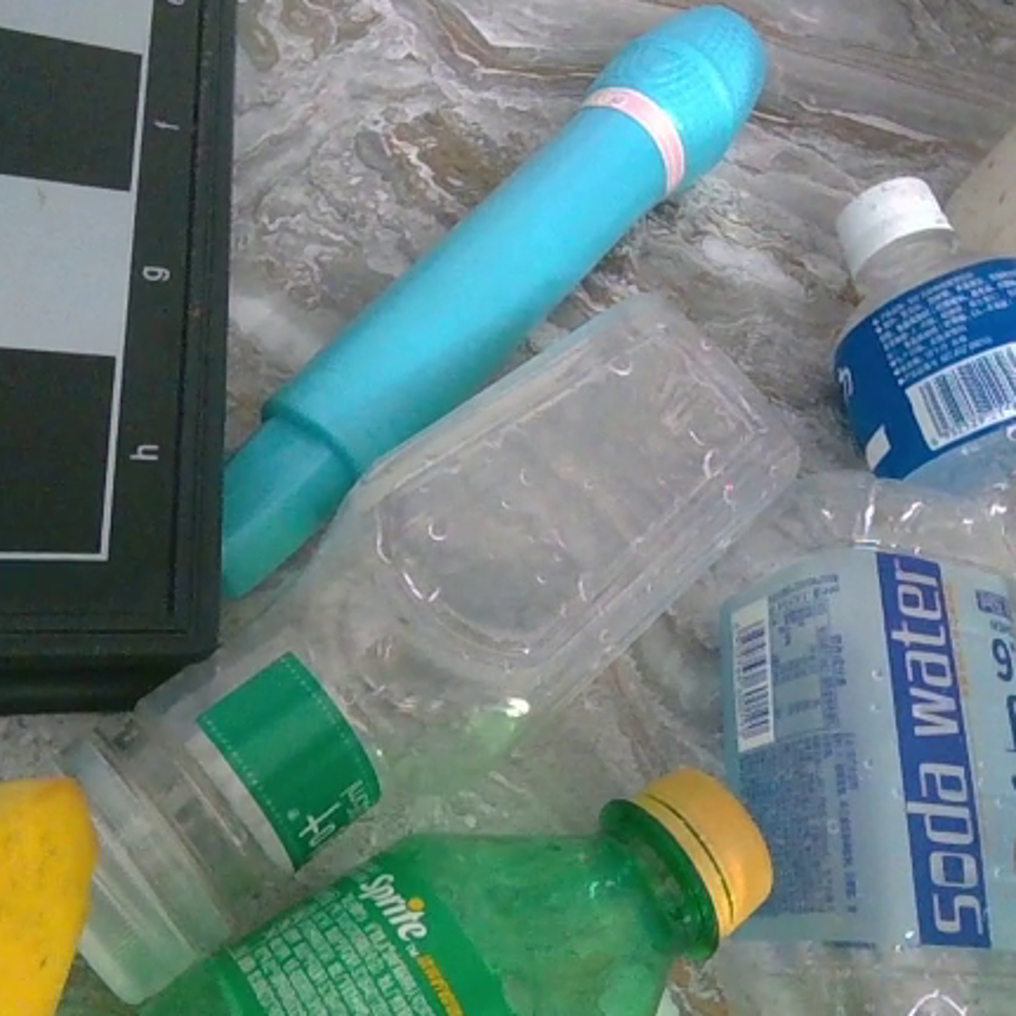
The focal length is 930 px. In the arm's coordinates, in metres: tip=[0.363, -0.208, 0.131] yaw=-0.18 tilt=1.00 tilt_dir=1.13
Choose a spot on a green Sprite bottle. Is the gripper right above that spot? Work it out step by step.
Green Sprite bottle: pixel (456, 962)
Where the gripper would land: (405, 882)
Gap right in the picture ≈ 0.006 m
Gap up in the picture ≈ -0.011 m
Picture right, in the arm's axes = (cos(yaw), sin(yaw)) = (cos(-0.18), sin(-0.18)) = (0.984, -0.179)
Picture up, in the arm's axes = (-sin(yaw), cos(yaw)) = (0.179, 0.984)
Move = gap right × picture right + gap up × picture up = 0.006 × (0.984, -0.179) + (-0.011) × (0.179, 0.984) = (0.004, -0.012) m
Goal = tip + move = (0.363, -0.208) + (0.004, -0.012) = (0.367, -0.220) m
Length of the move = √(0.004² + (-0.012)²) = 0.013 m
Lined up (within 0.02 m)? 0.013 < 0.02, so yes
